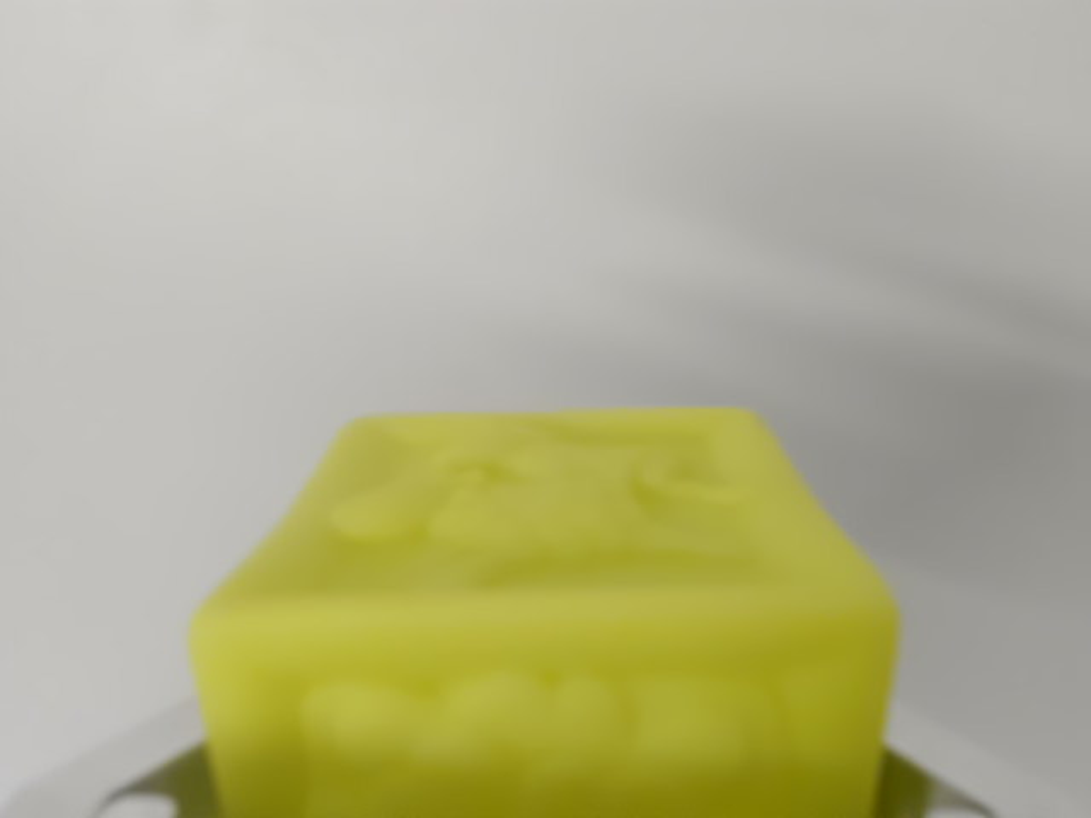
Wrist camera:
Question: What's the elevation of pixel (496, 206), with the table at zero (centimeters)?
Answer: Pixel (496, 206) is 0.0cm above the table.

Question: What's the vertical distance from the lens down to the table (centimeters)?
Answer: The lens's height over the table is 31.1cm.

